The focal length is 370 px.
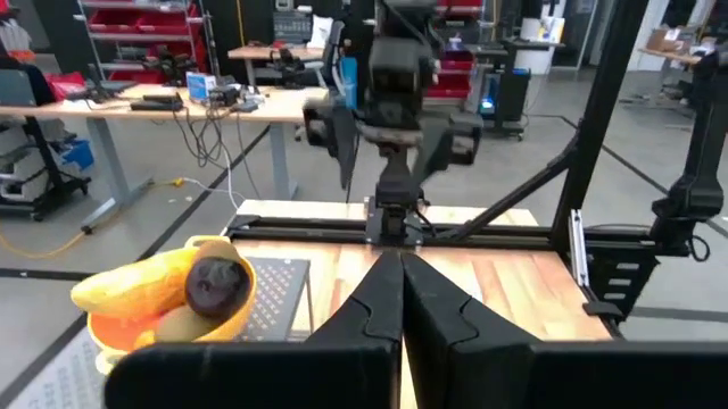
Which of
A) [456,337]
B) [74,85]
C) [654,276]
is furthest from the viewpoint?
[74,85]

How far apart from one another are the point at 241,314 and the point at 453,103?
4.447 metres

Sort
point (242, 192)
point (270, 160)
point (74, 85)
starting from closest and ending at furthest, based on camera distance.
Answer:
1. point (74, 85)
2. point (242, 192)
3. point (270, 160)

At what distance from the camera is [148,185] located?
291.2 centimetres

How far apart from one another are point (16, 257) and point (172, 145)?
176.7cm

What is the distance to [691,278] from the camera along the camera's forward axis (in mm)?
2046

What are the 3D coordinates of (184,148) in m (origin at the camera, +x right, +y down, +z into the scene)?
(-1.777, -0.582, 3.574)

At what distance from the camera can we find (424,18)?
1.204 feet

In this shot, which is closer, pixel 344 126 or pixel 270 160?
pixel 344 126

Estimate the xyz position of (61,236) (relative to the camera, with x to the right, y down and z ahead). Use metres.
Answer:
(-1.913, 0.182, 2.284)

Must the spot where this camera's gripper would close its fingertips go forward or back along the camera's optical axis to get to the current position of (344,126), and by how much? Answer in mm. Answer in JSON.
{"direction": "forward", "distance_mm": 252}

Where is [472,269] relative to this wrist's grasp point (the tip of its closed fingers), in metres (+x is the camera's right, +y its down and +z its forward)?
(0.206, 0.108, 0.645)

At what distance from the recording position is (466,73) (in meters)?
4.283

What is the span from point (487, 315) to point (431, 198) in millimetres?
2786

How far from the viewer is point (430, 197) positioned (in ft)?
9.282

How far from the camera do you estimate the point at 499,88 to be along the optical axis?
379.0 cm

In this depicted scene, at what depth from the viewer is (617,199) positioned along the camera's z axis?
285.1 cm

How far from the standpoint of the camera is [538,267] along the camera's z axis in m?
0.762

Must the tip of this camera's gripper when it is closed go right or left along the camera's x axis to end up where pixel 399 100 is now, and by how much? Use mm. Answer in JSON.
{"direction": "right", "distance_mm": 23}

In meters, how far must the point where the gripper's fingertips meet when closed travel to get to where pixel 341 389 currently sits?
0.075

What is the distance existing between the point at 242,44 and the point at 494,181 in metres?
3.601

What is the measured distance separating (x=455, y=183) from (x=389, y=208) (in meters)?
2.340

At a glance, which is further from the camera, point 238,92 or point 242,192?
point 242,192

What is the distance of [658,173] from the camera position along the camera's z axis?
323.4 centimetres

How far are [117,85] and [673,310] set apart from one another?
11.436 feet

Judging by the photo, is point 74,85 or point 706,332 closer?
point 706,332

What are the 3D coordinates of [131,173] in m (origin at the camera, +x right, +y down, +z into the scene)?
(-1.978, -0.291, 3.066)
